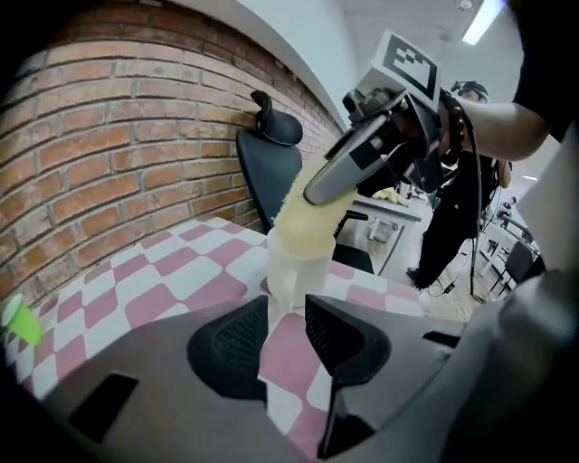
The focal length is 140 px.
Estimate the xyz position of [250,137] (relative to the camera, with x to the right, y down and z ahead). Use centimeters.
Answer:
(-10.8, -25.9, 33.2)

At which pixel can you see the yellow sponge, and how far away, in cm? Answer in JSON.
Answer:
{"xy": [307, 221], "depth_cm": 14.8}

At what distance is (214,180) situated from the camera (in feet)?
1.42

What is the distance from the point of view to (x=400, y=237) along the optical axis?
69.6cm

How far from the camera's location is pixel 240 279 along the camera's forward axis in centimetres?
21.3

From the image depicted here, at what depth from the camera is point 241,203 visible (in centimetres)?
57.5

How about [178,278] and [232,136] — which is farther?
[232,136]

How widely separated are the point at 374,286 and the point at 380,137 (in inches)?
8.99

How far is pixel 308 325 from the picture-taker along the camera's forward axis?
92mm

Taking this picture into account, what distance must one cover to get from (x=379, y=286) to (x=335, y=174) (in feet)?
0.71

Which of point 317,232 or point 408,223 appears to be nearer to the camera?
point 317,232

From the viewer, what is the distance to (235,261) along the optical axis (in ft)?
0.82

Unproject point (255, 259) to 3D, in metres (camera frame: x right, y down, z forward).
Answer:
(-0.066, 0.056, 0.263)

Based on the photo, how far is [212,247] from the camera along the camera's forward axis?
28.3 cm

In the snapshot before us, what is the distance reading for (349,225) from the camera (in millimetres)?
2187

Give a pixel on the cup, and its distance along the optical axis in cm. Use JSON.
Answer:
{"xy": [297, 267], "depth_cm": 13.9}

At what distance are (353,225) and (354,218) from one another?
1599mm

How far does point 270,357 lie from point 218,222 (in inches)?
14.56

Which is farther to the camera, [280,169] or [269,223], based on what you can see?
[280,169]
